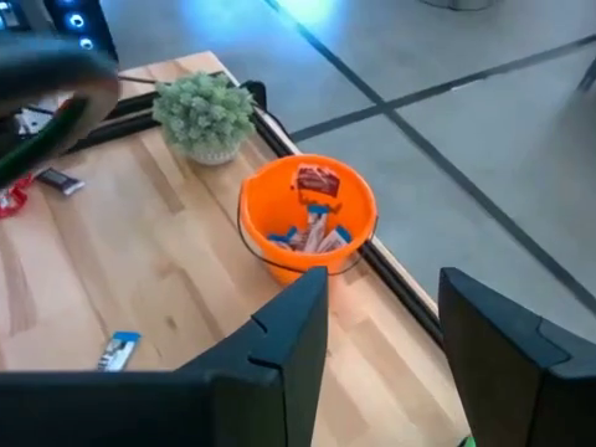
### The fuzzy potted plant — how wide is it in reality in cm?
14.4 centimetres

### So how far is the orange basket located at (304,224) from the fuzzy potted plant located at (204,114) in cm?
22.0 centimetres

